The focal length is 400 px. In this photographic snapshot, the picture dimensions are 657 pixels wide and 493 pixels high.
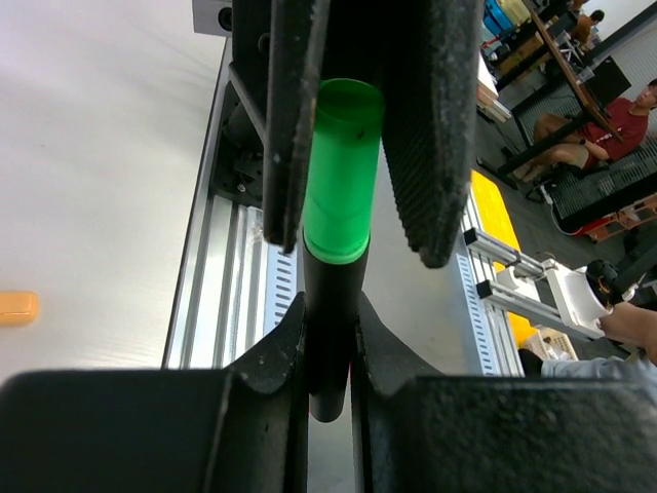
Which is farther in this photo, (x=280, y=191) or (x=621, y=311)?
(x=621, y=311)

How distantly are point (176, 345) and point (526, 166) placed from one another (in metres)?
4.088

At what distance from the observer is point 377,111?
2.81 inches

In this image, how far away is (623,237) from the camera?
4.841 meters

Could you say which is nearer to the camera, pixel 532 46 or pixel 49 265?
pixel 49 265

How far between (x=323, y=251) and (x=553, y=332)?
1848 millimetres

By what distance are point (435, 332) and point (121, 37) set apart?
56.4 cm

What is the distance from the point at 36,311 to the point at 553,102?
4.707 metres

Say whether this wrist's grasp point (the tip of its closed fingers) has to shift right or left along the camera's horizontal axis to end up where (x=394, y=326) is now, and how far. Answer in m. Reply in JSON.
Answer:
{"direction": "right", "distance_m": 0.082}

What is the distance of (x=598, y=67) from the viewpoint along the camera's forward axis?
10.034 ft

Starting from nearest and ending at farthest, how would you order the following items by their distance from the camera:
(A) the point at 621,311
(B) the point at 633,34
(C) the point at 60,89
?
(C) the point at 60,89
(A) the point at 621,311
(B) the point at 633,34

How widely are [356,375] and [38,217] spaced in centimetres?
34.7

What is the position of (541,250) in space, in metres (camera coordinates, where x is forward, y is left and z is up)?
(3.481, -1.802, -0.018)

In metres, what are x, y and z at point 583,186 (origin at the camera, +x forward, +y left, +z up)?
(4.171, -2.607, 0.646)

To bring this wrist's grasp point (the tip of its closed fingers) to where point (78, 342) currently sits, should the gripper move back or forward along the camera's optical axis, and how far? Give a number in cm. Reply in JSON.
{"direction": "forward", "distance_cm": 15.8}

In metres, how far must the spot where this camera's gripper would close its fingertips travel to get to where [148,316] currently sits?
0.260

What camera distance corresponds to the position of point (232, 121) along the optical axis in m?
0.471

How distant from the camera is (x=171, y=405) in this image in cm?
3.3

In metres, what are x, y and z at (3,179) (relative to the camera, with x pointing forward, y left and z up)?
(0.326, 0.272, 0.056)

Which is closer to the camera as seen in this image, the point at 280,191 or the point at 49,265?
the point at 280,191

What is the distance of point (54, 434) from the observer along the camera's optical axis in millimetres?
31

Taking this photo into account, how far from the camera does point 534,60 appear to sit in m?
3.949

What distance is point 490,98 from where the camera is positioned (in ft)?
3.646

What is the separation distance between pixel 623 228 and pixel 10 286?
512.0 cm

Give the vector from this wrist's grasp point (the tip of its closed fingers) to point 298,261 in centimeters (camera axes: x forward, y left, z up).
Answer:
(33.5, 4.2, 0.3)

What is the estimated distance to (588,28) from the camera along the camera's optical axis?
156.75 inches

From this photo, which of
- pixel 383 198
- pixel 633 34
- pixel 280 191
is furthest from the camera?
pixel 633 34
